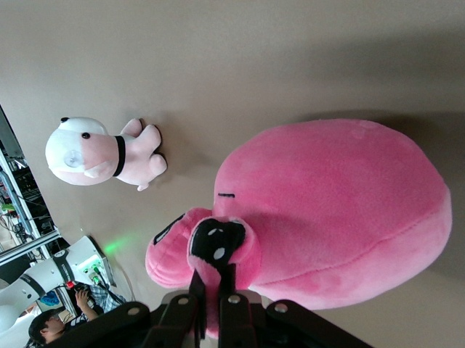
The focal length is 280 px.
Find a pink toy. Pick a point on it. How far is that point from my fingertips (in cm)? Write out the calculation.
Where the fingertips would meet: at (215, 277), depth ~ 16.4 cm
Pink toy: at (334, 204), depth ~ 17.0 cm
Ahead = object depth - fingertip depth = 17.0 - 16.4 = 0.6 cm
Right of the fingertips ~ 7.2 cm
Down from the fingertips ~ -4.2 cm
Distance = sqrt(ahead**2 + right**2 + down**2) = sqrt(0.6**2 + 7.2**2 + (-4.2)**2) = 8.4 cm
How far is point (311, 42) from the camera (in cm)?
27.3
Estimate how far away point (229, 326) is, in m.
0.093
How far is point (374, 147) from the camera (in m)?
0.188
